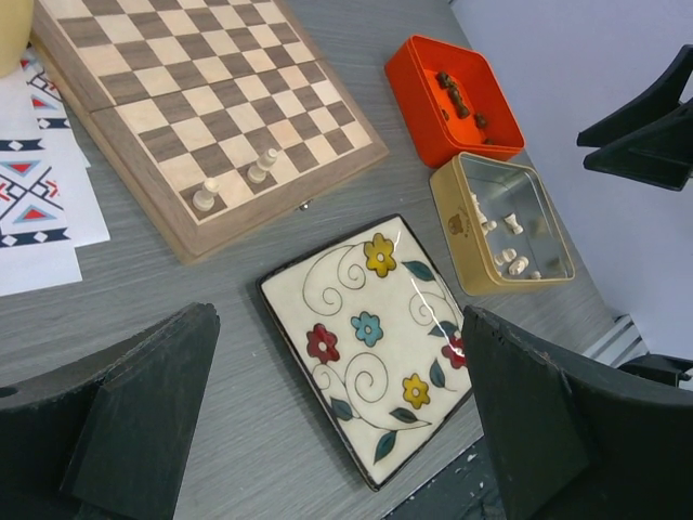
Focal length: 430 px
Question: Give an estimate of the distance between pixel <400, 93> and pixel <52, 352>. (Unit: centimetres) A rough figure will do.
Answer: 52

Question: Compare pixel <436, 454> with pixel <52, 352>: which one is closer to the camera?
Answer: pixel <52, 352>

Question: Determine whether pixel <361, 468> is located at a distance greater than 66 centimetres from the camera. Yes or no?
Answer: no

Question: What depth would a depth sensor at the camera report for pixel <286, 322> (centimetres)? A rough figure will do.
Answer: 37

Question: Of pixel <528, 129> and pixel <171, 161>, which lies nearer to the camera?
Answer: pixel <171, 161>

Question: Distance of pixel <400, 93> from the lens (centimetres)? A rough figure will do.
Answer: 61

